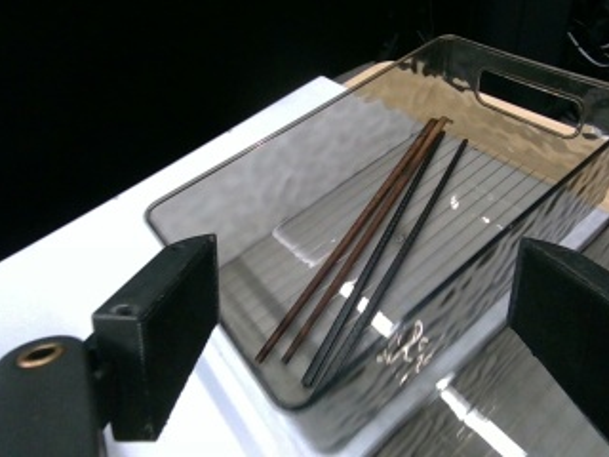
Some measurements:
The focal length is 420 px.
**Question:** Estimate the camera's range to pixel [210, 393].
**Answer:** Around 24.4 cm.

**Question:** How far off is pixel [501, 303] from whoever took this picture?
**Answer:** Somewhere near 24.1 cm.

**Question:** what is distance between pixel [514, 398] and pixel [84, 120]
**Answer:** ~49.3 cm

